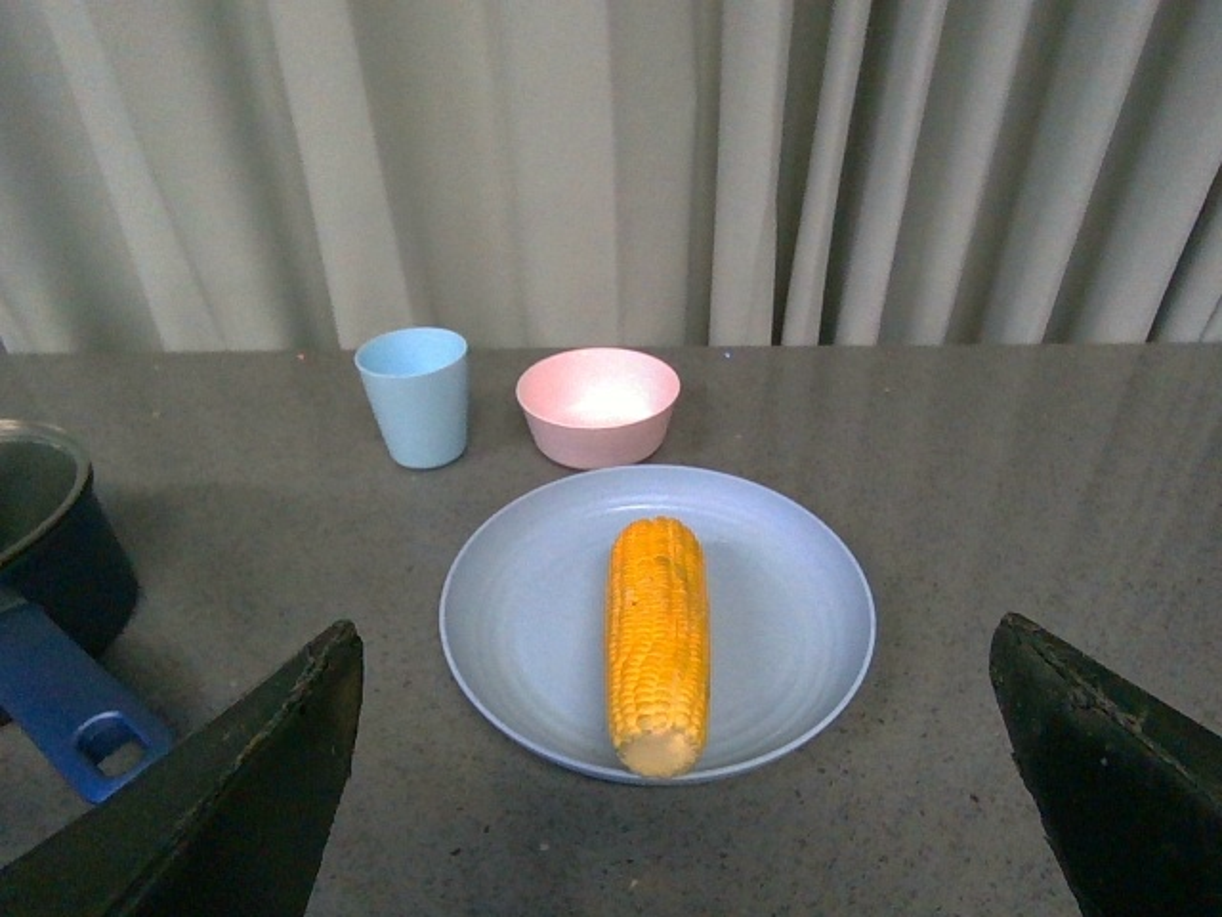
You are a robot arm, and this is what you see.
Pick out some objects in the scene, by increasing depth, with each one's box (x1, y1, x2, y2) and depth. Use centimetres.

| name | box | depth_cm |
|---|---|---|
| yellow corn cob | [605, 518, 710, 778] | 32.4 |
| dark blue saucepan | [0, 420, 172, 802] | 38.0 |
| white plate | [439, 466, 876, 783] | 40.7 |
| light blue cup | [355, 327, 468, 470] | 49.9 |
| pink bowl | [516, 348, 680, 470] | 60.5 |
| white curtain | [0, 0, 1222, 352] | 62.4 |

